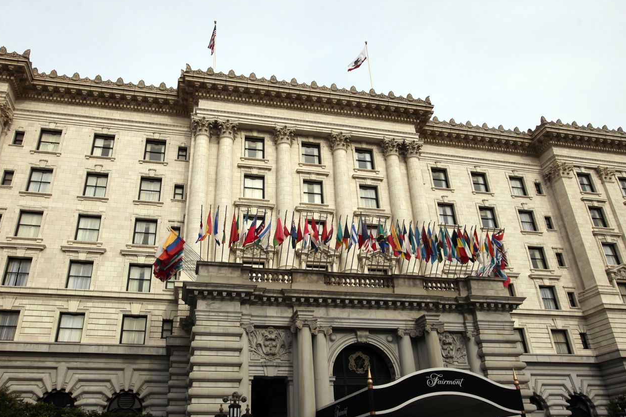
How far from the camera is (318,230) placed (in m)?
37.4

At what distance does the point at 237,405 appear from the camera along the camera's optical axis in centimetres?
2103

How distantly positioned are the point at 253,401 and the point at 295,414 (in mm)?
6030

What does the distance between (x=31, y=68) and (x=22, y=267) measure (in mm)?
14910

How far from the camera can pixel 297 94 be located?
41.5 meters

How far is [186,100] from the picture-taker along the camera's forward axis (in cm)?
4078

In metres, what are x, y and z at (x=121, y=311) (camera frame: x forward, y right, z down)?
(33.12, -11.79, 6.33)

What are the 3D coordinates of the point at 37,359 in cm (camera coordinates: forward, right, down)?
(3056, -1579, 865)

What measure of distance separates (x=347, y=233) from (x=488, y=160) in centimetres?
1889

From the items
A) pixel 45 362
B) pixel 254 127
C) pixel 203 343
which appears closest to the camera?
pixel 203 343

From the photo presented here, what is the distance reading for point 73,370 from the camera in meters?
30.9

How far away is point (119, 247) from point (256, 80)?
52.3 ft

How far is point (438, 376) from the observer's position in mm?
23249

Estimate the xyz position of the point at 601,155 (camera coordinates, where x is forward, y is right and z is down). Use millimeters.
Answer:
(49108, 25368, -4676)

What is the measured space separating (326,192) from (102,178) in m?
16.0

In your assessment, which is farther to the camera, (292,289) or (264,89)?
(264,89)

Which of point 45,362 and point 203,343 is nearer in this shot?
point 203,343

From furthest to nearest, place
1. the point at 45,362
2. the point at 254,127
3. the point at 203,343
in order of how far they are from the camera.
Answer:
the point at 254,127 > the point at 45,362 > the point at 203,343

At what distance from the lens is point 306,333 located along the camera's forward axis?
2671cm

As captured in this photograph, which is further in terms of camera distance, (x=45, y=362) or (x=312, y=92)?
(x=312, y=92)

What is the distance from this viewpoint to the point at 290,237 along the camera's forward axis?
116ft

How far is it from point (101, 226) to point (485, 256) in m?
27.7

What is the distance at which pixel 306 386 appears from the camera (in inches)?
1007
